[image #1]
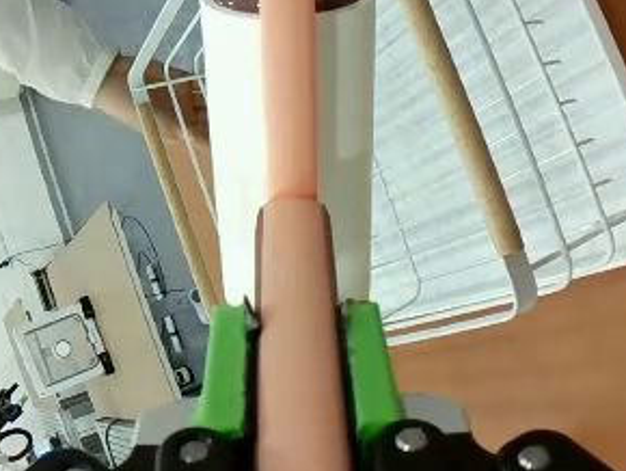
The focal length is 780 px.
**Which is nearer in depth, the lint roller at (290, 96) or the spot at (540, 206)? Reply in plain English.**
The lint roller at (290, 96) sits closer.

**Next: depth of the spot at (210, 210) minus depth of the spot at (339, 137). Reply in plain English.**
by 53.3 cm

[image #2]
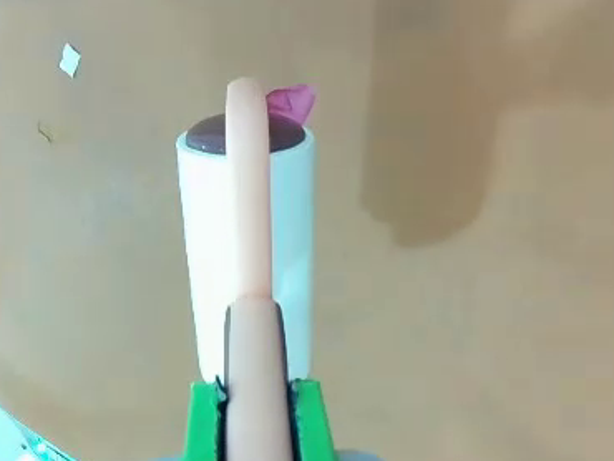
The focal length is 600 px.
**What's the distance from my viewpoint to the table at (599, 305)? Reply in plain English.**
Somewhere near 25.8 cm.

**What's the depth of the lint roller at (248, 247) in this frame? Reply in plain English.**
Roughly 16.6 cm.

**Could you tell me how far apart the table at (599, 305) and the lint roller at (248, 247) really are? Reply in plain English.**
Best guess: 18.1 cm.

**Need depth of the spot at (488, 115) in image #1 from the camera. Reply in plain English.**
Approximately 54.6 cm.

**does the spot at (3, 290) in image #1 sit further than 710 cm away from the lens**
No.

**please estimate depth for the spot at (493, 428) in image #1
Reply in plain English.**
Maybe 64.2 cm.

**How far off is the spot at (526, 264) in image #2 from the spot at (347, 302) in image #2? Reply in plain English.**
About 10.5 cm apart.

